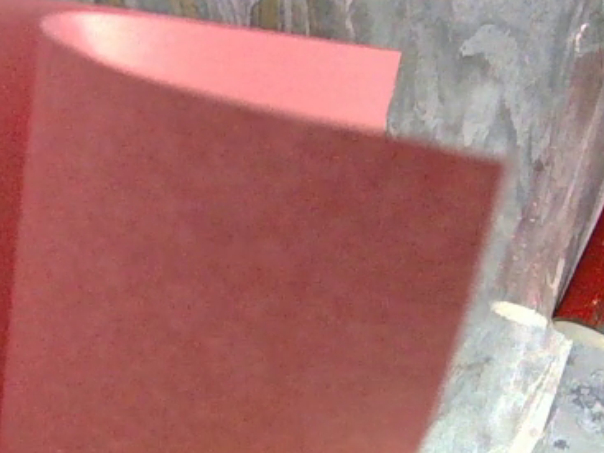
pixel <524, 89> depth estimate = 18 cm.
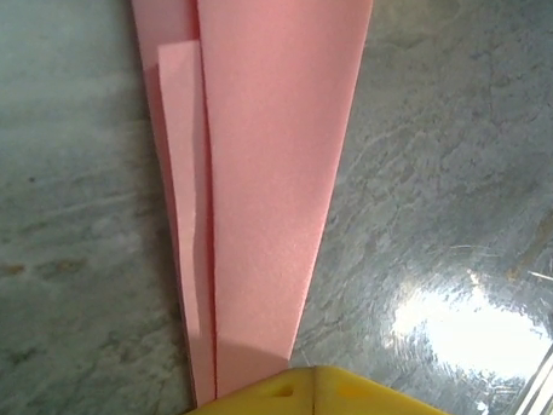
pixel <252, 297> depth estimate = 8 cm.
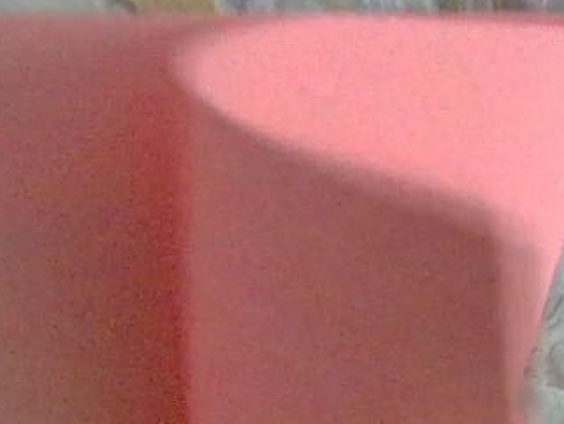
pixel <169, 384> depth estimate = 6 cm.
